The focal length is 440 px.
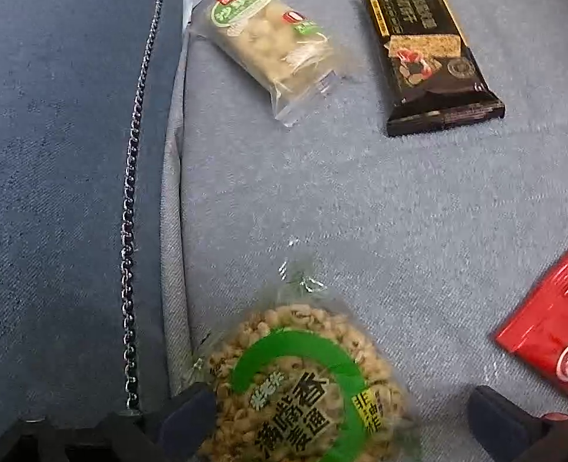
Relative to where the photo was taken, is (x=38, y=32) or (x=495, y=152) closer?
(x=38, y=32)

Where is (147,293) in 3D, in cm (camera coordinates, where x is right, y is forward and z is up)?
(-5.8, 17.8, -2.5)

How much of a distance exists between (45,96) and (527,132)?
204 mm

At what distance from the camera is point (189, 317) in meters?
0.192

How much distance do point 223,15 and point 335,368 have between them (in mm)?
211

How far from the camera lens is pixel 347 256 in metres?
0.179

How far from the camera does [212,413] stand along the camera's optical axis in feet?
0.399

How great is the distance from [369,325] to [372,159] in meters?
0.076

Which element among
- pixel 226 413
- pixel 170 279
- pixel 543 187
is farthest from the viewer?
pixel 170 279

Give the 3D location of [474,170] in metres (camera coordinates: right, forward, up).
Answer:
(0.082, 0.178, 0.028)

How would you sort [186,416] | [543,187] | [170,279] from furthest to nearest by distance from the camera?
1. [170,279]
2. [543,187]
3. [186,416]

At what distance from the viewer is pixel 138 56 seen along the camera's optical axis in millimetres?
227

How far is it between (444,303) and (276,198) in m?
0.089

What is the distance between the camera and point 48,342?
4.52 inches

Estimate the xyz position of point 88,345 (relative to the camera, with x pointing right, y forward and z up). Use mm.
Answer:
(-66, 131, -35)

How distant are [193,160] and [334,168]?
0.261 ft

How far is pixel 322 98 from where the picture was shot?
0.711 ft

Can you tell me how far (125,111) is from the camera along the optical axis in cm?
20.1

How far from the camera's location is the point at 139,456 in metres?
0.073

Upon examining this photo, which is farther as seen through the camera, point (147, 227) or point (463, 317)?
point (147, 227)

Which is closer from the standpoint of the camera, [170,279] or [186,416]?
[186,416]

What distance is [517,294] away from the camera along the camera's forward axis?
0.494 ft

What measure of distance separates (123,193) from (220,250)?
5.2cm
